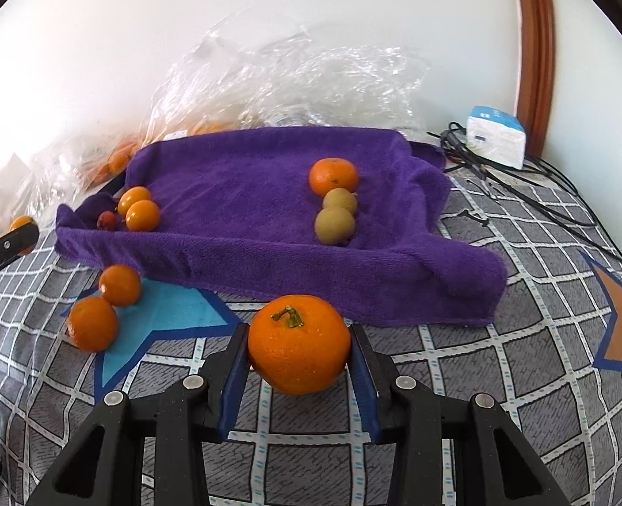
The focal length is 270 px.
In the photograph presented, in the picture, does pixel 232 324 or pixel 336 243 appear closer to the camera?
pixel 232 324

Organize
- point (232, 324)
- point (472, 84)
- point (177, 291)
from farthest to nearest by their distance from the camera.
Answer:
point (472, 84), point (177, 291), point (232, 324)

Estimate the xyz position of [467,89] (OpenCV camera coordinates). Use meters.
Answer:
(0.289, -0.300, 0.371)

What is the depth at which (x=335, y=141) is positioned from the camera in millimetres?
287

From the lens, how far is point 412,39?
0.326 metres

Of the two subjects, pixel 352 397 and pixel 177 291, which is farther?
pixel 177 291

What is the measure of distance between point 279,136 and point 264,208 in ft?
0.406

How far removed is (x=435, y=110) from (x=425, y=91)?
0.128 ft

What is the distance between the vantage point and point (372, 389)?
0.236ft

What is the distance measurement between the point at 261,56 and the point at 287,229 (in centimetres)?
31.6

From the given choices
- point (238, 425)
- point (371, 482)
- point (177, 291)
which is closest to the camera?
point (371, 482)

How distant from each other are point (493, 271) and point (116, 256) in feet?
0.844

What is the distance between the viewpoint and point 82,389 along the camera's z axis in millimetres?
110

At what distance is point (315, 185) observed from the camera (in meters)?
0.224

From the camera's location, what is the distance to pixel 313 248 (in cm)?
13.9

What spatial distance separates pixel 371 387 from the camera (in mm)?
73

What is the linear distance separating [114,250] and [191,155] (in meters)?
0.195

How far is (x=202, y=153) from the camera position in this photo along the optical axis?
0.318 metres

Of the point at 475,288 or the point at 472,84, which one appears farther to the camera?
the point at 472,84

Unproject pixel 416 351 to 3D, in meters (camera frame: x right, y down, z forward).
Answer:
(0.056, 0.051, 0.129)

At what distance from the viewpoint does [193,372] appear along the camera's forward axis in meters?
0.128

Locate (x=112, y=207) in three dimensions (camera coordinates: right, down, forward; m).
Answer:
(-0.226, -0.054, 0.249)

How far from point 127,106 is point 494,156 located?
0.635 m
